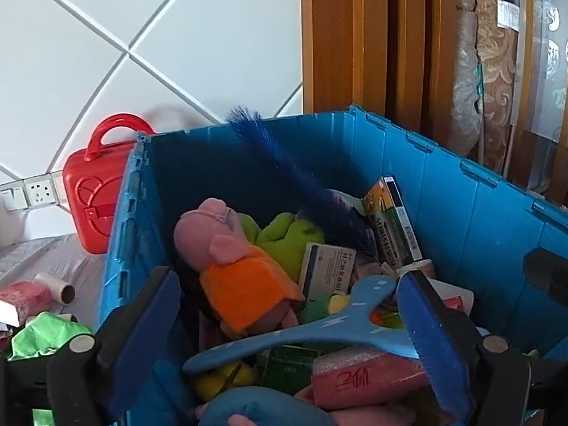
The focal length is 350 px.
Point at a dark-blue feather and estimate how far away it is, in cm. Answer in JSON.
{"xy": [303, 182], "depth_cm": 49.2}
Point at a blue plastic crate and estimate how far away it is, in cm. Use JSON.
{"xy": [486, 205], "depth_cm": 34.3}
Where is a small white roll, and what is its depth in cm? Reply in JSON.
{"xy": [55, 287], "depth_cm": 53.7}
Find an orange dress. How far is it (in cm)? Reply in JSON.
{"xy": [230, 268], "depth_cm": 36.4}
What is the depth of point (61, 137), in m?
0.70
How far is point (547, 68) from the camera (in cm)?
97.5
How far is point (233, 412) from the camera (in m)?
0.18
